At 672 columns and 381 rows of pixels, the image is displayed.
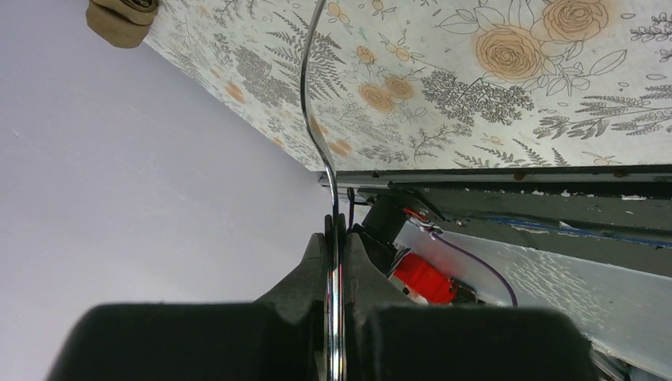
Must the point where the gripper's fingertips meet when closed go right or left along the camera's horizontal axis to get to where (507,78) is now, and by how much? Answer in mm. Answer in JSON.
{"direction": "right", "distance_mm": 107}

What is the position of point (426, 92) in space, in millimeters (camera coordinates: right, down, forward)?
(71, -82, 277)

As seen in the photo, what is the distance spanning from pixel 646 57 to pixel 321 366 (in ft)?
0.647

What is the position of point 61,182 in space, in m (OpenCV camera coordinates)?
(-0.532, -0.022, 0.649)

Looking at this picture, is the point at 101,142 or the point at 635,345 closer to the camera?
the point at 635,345

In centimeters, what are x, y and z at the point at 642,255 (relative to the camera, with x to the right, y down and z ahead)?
(26.1, 5.2, 29.2)

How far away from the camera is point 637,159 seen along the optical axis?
0.210 m

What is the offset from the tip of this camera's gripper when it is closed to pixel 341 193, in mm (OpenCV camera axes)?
(7, -21, 655)

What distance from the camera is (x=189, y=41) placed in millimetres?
501

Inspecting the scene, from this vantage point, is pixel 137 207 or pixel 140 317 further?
pixel 137 207

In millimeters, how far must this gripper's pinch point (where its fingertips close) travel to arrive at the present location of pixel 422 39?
156

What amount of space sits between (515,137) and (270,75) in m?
0.301

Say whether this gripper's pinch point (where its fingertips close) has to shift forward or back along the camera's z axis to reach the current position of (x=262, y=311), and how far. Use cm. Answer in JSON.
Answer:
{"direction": "back", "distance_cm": 11.6}

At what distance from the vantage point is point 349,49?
0.287 metres

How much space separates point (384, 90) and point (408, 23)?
0.088 metres

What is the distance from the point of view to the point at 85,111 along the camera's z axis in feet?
2.155

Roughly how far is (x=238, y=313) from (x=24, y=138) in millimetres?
829

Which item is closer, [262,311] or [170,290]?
[262,311]

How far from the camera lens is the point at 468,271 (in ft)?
2.450

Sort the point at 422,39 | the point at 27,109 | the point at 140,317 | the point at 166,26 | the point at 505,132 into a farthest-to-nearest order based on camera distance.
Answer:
the point at 27,109, the point at 166,26, the point at 505,132, the point at 422,39, the point at 140,317

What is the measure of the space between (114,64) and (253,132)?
0.297 meters

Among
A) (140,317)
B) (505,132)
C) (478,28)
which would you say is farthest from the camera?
(505,132)

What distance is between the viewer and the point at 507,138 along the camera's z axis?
0.878ft

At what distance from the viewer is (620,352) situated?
605mm

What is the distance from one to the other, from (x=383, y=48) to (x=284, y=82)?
0.201 metres

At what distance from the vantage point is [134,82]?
2.247 feet

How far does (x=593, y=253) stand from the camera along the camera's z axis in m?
0.338
